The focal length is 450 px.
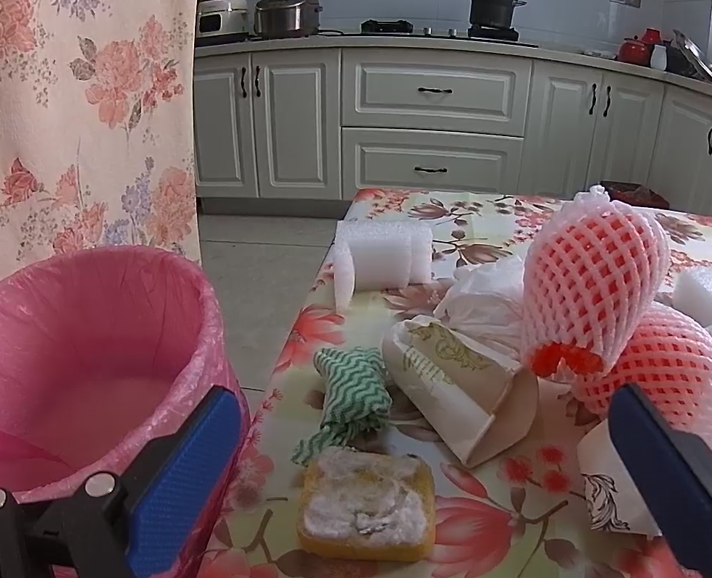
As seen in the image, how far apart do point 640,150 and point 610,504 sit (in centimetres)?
183.2

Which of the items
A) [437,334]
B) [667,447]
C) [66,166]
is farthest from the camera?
[66,166]

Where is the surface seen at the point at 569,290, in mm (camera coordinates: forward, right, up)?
(200, 103, -1)

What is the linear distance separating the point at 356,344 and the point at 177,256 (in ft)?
0.48

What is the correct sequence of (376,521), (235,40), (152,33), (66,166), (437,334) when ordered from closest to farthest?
(376,521) → (437,334) → (66,166) → (152,33) → (235,40)

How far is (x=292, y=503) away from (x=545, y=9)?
2.28 metres

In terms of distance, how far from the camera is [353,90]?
1.62 meters

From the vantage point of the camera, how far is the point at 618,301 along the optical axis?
18.4 cm

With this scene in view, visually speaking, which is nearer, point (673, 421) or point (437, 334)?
point (673, 421)

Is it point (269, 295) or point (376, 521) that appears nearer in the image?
point (376, 521)

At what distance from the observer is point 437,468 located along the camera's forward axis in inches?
9.33

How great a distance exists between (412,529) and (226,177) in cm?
194.2

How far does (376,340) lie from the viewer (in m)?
0.34

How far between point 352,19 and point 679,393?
7.269 feet

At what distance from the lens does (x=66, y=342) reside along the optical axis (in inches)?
12.85

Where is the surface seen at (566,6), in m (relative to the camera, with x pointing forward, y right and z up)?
(1.675, 0.979, 1.382)

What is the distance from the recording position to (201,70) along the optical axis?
166.3 cm

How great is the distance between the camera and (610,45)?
172.4cm

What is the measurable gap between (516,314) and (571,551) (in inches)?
5.68

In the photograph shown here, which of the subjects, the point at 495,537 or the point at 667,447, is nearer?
the point at 667,447

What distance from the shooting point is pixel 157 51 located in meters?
0.52

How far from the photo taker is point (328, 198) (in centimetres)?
189.1

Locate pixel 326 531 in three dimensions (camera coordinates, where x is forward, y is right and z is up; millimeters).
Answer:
(182, -17, -110)
